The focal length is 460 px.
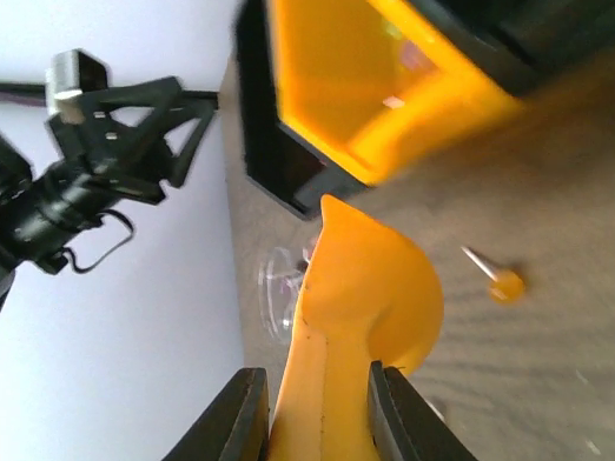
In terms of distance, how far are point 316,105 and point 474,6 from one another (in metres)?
0.121

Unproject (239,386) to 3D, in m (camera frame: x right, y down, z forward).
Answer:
(-0.012, 0.027, 0.081)

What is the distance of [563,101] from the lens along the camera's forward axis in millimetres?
185

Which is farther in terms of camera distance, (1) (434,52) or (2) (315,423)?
(1) (434,52)

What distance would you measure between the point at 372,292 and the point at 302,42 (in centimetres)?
19.4

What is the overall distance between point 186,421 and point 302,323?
2.639 feet

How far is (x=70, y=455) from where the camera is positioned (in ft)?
2.458

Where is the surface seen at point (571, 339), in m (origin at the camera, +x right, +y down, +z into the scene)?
(0.109, 0.045, 0.187)

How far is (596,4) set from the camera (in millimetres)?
129

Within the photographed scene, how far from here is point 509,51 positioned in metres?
0.153

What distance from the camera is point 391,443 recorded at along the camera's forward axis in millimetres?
69

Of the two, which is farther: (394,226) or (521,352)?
(394,226)

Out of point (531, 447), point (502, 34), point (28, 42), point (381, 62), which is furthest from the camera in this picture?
point (28, 42)

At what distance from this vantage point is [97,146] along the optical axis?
1.106 feet

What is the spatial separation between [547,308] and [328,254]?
0.120 meters

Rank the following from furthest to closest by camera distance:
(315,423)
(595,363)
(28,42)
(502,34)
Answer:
(28,42), (595,363), (502,34), (315,423)

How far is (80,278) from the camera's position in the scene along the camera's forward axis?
0.819 metres

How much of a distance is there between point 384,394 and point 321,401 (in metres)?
0.016

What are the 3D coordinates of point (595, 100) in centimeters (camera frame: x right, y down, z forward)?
(10.9, -4.9, 17.1)

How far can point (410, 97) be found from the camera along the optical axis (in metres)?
0.208

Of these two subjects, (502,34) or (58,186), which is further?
(58,186)

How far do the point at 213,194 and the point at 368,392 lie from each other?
2.871ft

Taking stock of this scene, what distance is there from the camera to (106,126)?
1.131ft
